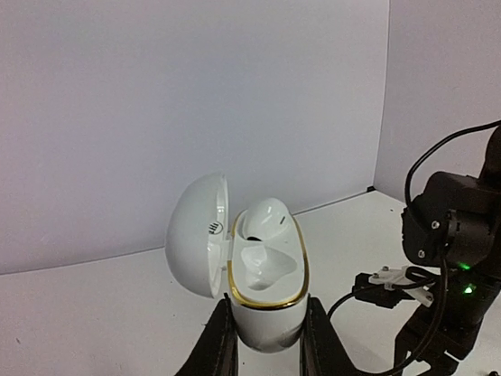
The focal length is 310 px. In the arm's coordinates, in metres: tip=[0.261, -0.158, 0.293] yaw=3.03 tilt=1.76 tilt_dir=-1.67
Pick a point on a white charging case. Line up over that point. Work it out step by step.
White charging case: at (262, 254)
Where the gripper would land: (269, 313)
Gap right in the image ≈ -0.003 m
Gap up in the image ≈ -0.001 m
Image right, in the arm's axes = (cos(yaw), sin(yaw)) = (cos(3.03), sin(3.03)) = (-0.994, 0.111)
Image up, in the arm's axes = (-sin(yaw), cos(yaw)) = (-0.111, -0.994)
Move = gap right × image right + gap up × image up = -0.003 × (-0.994, 0.111) + (-0.001) × (-0.111, -0.994) = (0.003, 0.001) m
New position = tip + move = (0.261, -0.158) + (0.003, 0.001) = (0.264, -0.157) m
Length of the move = √(0.003² + 0.001²) = 0.003 m
Lined up before the move (within 0.02 m)? 0.003 < 0.02, so yes
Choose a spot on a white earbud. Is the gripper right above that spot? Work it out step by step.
White earbud: at (267, 218)
Where the gripper would land: (269, 313)
Gap right in the image ≈ -0.002 m
Gap up in the image ≈ 0.011 m
Image right, in the arm's axes = (cos(yaw), sin(yaw)) = (cos(3.03), sin(3.03)) = (-0.994, 0.111)
Image up, in the arm's axes = (-sin(yaw), cos(yaw)) = (-0.111, -0.994)
Move = gap right × image right + gap up × image up = -0.002 × (-0.994, 0.111) + 0.011 × (-0.111, -0.994) = (0.001, -0.011) m
New position = tip + move = (0.261, -0.158) + (0.001, -0.011) = (0.262, -0.169) m
Length of the move = √(0.001² + (-0.011)²) = 0.011 m
Lined up (within 0.02 m)? 0.011 < 0.02, so yes
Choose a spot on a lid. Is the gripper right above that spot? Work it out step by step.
Lid: at (199, 220)
Where the gripper would land: (269, 313)
Gap right in the image ≈ -0.022 m
Gap up in the image ≈ 0.003 m
Image right, in the arm's axes = (cos(yaw), sin(yaw)) = (cos(3.03), sin(3.03)) = (-0.994, 0.111)
Image up, in the arm's axes = (-sin(yaw), cos(yaw)) = (-0.111, -0.994)
Move = gap right × image right + gap up × image up = -0.022 × (-0.994, 0.111) + 0.003 × (-0.111, -0.994) = (0.022, -0.005) m
New position = tip + move = (0.261, -0.158) + (0.022, -0.005) = (0.283, -0.163) m
Length of the move = √(0.022² + (-0.005)²) = 0.023 m
Lined up (within 0.02 m)? 0.023 ≥ 0.02, so no
